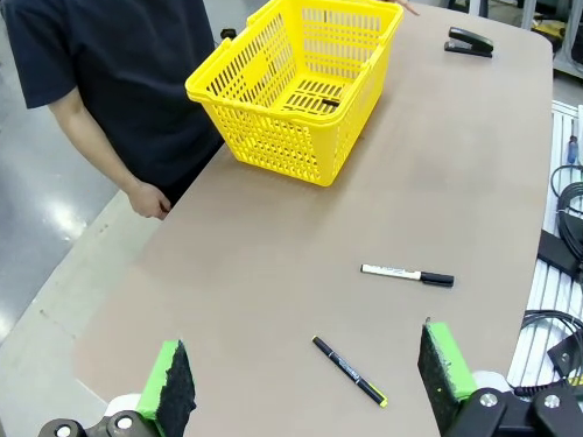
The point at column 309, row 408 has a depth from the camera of 0.509 m.
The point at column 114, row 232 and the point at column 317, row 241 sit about 1.495 m from each other.
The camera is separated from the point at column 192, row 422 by 0.512 m.
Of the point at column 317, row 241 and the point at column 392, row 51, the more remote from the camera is the point at column 392, row 51.
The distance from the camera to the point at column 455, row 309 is 0.558 m.
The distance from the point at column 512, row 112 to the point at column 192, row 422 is 0.803 m.
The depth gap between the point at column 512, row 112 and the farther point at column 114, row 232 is 1.101 m.
